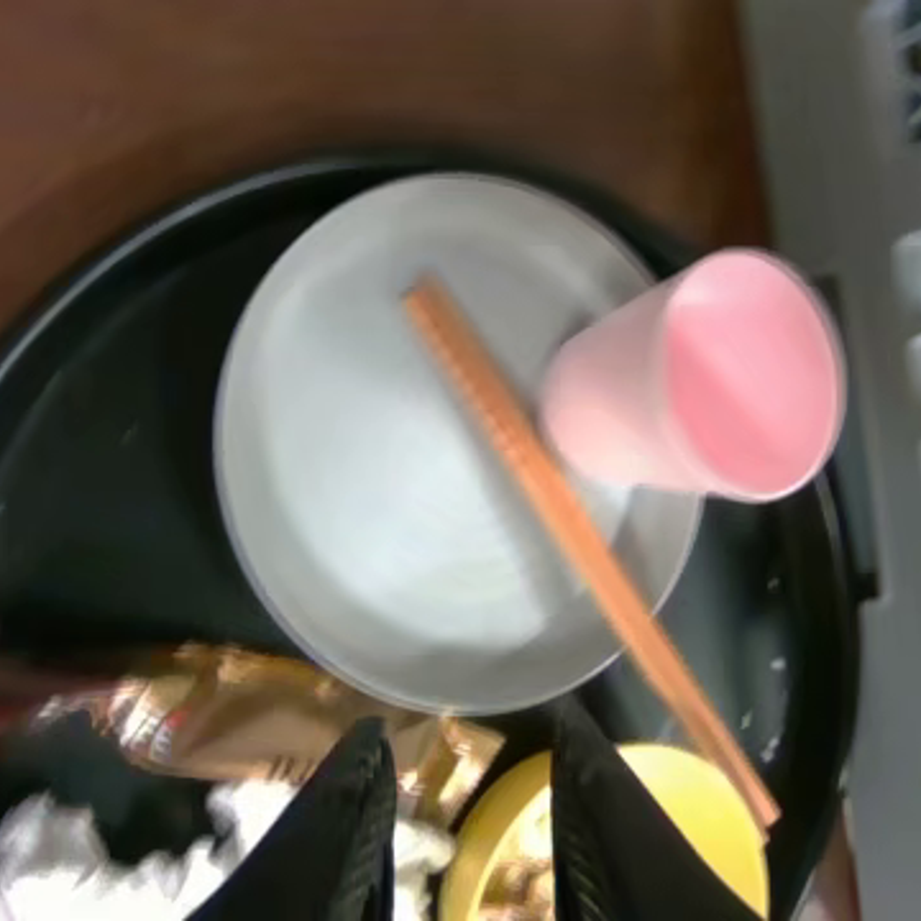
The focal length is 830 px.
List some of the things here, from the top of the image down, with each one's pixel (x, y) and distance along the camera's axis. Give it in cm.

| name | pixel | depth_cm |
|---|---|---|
| orange stick | [433, 313] | 29.5 |
| pink cup | [725, 377] | 28.5 |
| white plate | [367, 512] | 28.8 |
| yellow bowl | [692, 791] | 29.7 |

